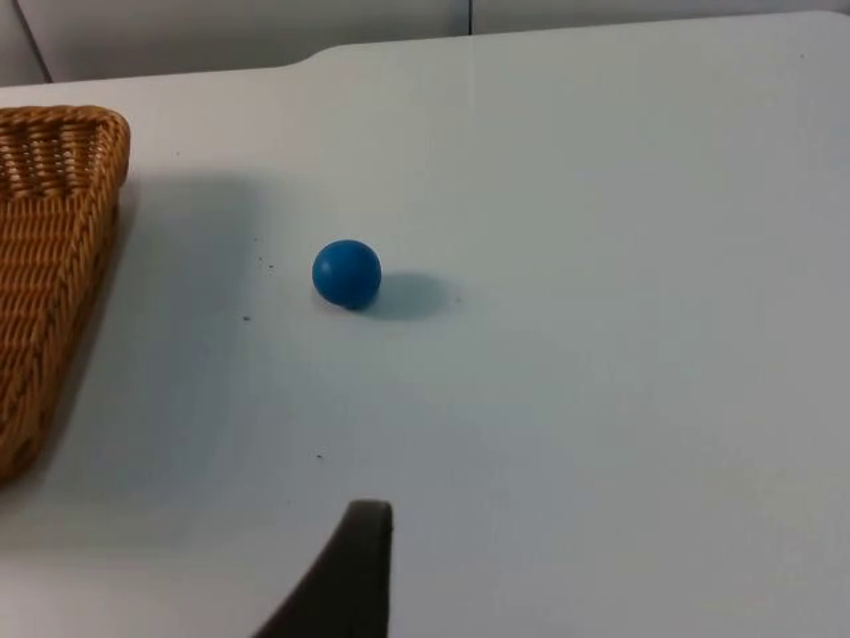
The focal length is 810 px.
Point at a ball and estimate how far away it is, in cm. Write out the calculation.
Pixel: (347, 273)
Endpoints: (347, 239), (347, 309)
Apparent span = 309 - 239 = 70 px
Actual span ≈ 4.3 cm
Distance = focal length * actual span / apparent span = 810 * 4.3 / 70 = 49.8 cm
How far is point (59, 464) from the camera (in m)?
0.457
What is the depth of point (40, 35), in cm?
73.6
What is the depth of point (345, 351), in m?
0.501
